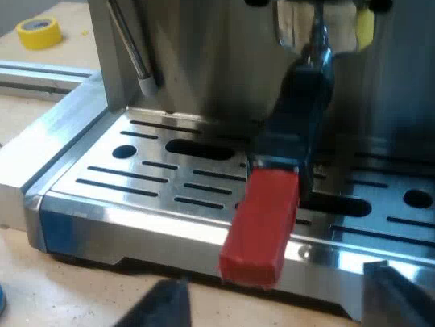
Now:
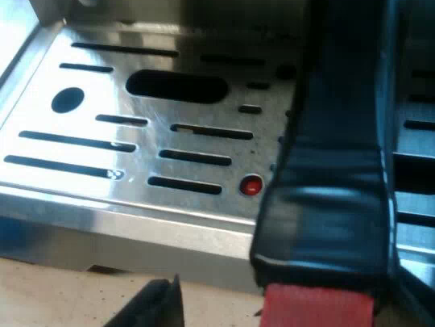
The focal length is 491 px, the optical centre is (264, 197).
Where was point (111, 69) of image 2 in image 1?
[156, 137]
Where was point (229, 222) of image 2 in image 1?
[225, 224]
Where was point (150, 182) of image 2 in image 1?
[175, 200]
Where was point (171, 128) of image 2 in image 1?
[193, 172]
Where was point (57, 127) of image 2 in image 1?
[114, 166]
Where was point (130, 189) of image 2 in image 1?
[161, 202]
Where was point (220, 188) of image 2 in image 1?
[222, 206]
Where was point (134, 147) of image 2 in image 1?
[166, 180]
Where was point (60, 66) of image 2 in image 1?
[120, 132]
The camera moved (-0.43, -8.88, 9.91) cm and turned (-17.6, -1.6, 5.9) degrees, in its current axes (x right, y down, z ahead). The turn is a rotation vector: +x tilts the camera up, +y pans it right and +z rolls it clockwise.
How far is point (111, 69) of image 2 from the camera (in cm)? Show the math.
Match in image 1: (156, 137)
Lens distortion: small
Without the rotation = (156, 137) rotated by (17.6, 1.6, -5.9) degrees = (147, -14)
Disparity in y = -14 - 69 = -83 px
Pixels from centre = -14 - 197 = -211 px
Depth = (focal length · move down - pixels from centre · move ahead) / disparity = (491 · (-8.88) - (-211) · 9.91) / (-83) = (-4360.08 - (-2091.01)) / (-83) = -2269.07 / (-83) = 27.3 cm
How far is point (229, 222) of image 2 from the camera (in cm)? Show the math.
Match in image 1: (225, 224)
Lens distortion: small
Without the rotation = (225, 224) rotated by (17.6, 1.6, -5.9) degrees = (233, 74)
Disparity in y = 74 - 222 = -148 px
Pixels from centre = 74 - 197 = -123 px
Depth = (focal length · move down - pixels from centre · move ahead) / disparity = (491 · (-8.88) - (-123) · 9.91) / (-148) = (-4360.08 - (-1218.93)) / (-148) = -3141.15 / (-148) = 21.2 cm
